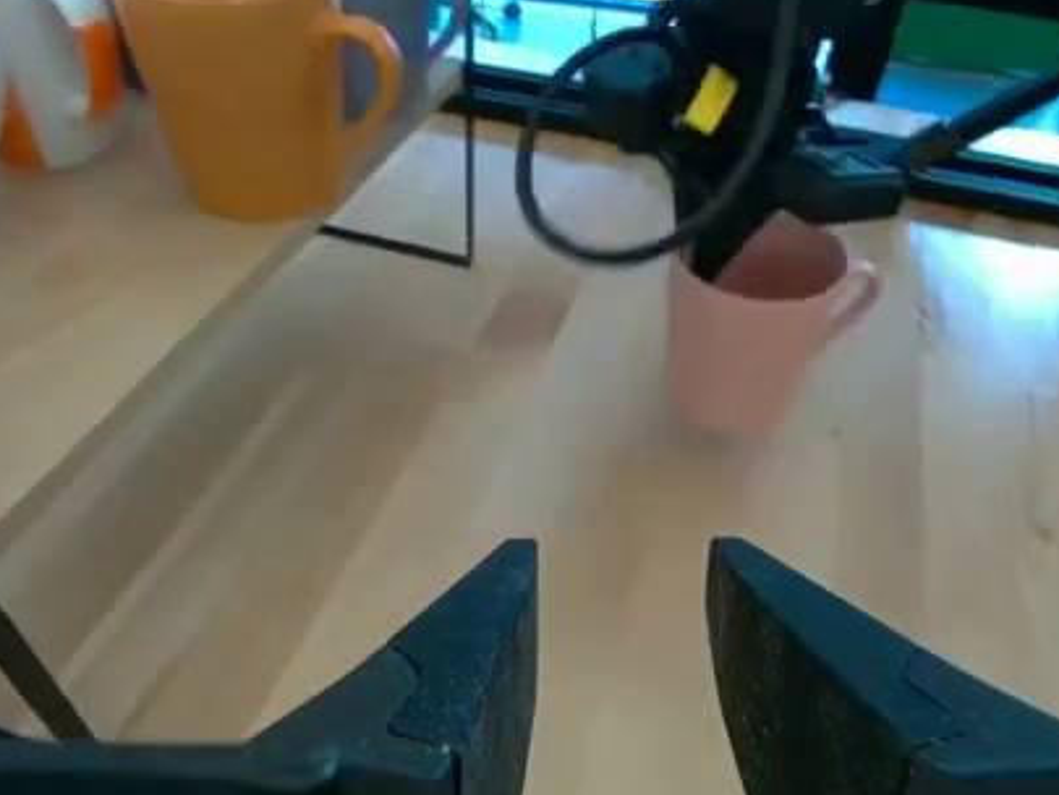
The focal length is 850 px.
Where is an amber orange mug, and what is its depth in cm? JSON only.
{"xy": [239, 30], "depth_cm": 31.5}
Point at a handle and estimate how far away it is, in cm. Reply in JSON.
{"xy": [95, 98], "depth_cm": 36.7}
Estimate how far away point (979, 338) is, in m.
0.59
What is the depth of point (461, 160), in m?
0.73
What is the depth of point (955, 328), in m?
0.60
